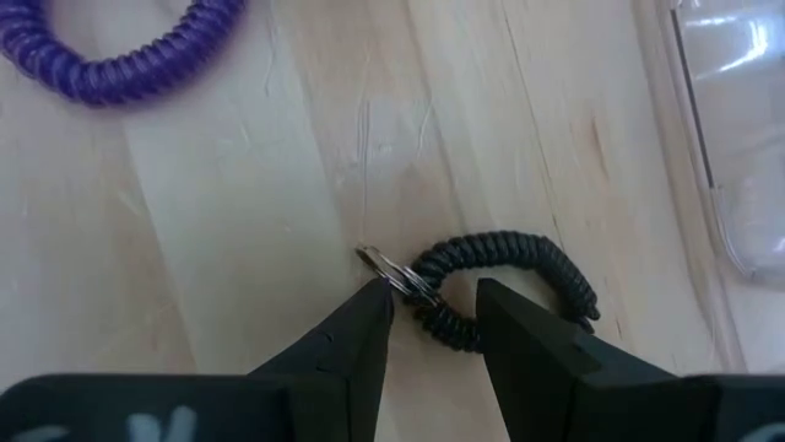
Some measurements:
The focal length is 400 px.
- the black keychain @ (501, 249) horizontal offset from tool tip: Right 1.9 centimetres.
